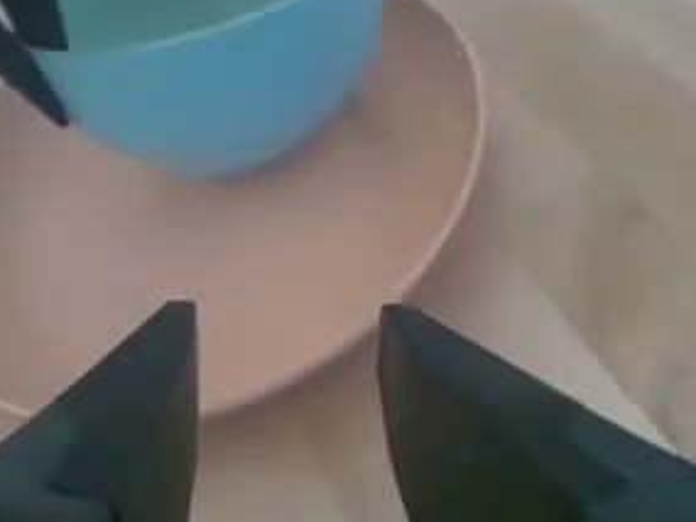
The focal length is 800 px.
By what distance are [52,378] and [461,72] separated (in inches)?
7.79

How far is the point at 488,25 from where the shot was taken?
1.237 feet

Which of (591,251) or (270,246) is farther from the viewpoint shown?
(270,246)

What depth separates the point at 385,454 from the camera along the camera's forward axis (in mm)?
262

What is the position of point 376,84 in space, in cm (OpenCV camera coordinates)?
(1.1, -7.7, 34.9)

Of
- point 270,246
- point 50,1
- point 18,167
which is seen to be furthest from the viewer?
point 18,167

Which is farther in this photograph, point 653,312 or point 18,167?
point 18,167

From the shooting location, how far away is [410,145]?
323 millimetres

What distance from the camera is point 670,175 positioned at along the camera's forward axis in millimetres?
303

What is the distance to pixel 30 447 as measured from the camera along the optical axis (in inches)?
2.49

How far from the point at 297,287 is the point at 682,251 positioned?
131 millimetres

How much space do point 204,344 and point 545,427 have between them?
23.4cm

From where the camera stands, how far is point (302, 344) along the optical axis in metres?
0.28

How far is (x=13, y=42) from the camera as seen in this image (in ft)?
0.86

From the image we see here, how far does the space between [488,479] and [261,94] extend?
0.718 feet

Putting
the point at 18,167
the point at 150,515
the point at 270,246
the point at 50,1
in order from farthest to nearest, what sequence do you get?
the point at 18,167, the point at 270,246, the point at 50,1, the point at 150,515

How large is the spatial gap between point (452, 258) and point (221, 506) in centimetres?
12.0

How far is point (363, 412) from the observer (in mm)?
273

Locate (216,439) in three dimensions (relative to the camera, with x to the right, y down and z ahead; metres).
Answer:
(-0.046, 0.062, 0.278)

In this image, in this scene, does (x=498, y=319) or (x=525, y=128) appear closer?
(x=498, y=319)

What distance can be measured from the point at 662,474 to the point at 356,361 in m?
0.22

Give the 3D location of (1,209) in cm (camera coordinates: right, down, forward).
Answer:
(-16.7, -2.4, 36.4)

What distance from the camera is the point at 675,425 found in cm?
24.9
